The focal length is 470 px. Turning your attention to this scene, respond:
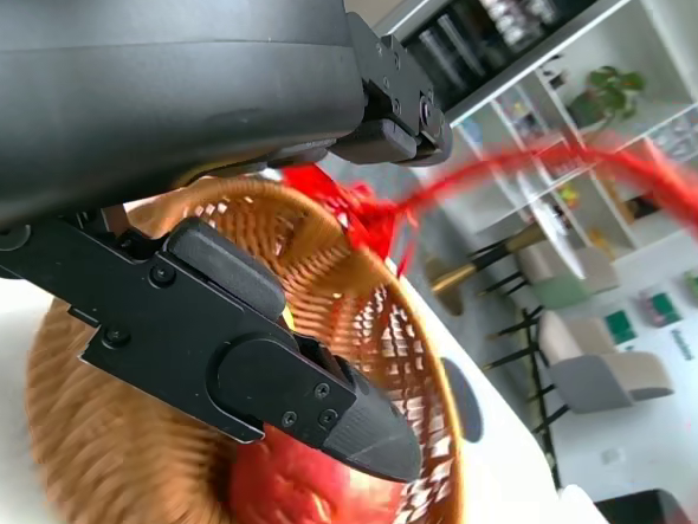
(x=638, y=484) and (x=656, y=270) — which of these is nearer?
(x=638, y=484)

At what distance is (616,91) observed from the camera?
306.8 centimetres

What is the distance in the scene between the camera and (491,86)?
3111mm

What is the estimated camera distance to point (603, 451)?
2.503 m

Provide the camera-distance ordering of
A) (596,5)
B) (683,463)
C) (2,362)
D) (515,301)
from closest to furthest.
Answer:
(2,362), (683,463), (596,5), (515,301)

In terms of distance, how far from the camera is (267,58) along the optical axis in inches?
2.80

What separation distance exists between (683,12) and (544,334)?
209.9 cm

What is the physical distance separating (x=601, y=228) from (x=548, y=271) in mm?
1004

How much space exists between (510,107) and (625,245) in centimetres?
136.4

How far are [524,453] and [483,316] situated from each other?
8.308ft

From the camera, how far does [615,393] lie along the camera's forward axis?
7.572 feet

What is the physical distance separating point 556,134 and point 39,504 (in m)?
3.652

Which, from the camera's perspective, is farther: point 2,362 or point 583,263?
point 583,263

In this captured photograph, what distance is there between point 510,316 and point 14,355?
3.470 meters

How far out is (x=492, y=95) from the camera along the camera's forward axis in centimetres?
309.8

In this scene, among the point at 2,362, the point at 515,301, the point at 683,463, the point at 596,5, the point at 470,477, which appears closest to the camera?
the point at 2,362

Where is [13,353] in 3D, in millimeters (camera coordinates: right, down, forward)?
(-140, 38, 197)

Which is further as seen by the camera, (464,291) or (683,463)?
(464,291)

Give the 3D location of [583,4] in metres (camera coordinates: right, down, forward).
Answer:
(1.417, -1.558, 2.759)

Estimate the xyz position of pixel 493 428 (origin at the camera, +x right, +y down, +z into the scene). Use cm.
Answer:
(16.0, 18.4, 51.6)

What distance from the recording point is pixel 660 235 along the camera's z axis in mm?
3266

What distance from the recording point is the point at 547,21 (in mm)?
2853

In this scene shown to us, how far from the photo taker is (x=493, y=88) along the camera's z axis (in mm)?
3091
